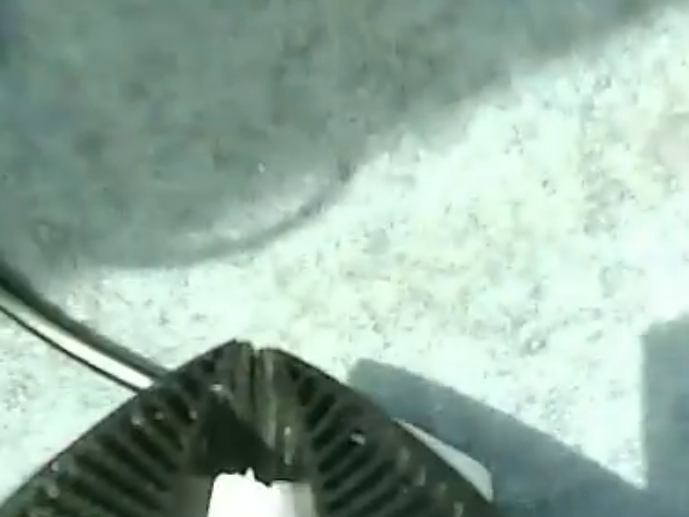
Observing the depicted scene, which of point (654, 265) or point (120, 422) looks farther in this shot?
point (654, 265)

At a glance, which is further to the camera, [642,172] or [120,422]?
[642,172]

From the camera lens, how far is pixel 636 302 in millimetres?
151

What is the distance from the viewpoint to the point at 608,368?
0.506 ft

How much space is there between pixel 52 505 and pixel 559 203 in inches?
3.84

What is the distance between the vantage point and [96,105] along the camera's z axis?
0.152m

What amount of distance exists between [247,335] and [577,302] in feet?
0.201

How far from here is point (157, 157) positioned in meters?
0.153

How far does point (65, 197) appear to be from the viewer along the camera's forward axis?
0.514ft

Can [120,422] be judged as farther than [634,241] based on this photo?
No

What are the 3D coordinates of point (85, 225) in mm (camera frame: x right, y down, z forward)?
(-50, -6, 157)

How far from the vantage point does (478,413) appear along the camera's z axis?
158 mm

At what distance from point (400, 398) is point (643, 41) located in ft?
0.252

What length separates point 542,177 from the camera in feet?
0.486

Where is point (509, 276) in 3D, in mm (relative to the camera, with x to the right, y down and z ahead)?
(30, 3, 152)

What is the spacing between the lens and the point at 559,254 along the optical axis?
0.151 meters

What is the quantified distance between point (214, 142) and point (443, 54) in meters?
0.044

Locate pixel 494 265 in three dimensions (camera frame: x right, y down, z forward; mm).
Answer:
(27, 1, 152)

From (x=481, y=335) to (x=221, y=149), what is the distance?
5.9 centimetres

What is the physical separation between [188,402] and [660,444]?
0.092 metres

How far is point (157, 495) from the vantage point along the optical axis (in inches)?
3.76
